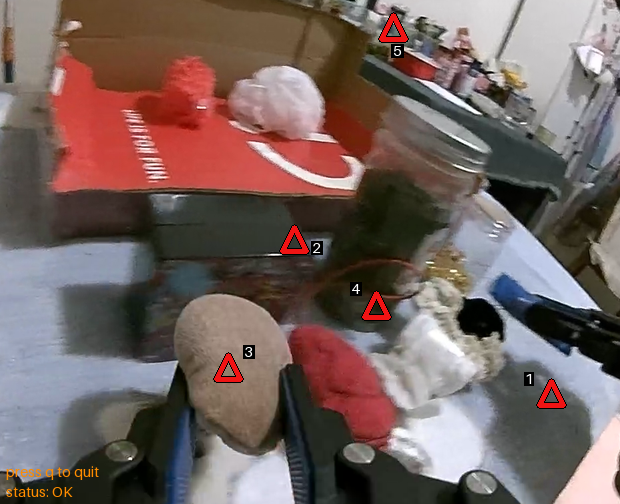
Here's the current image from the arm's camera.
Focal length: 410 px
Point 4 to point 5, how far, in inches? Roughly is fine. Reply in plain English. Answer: The distance is about 52 inches.
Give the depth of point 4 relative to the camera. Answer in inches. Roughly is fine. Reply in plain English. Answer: 9 inches, roughly.
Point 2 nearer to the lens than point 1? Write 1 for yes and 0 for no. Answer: 1
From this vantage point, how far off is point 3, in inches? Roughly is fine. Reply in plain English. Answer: 4 inches, roughly.
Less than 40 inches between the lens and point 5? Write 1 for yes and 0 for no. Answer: 0
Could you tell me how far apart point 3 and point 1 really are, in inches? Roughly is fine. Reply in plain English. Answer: I'd say 11 inches.
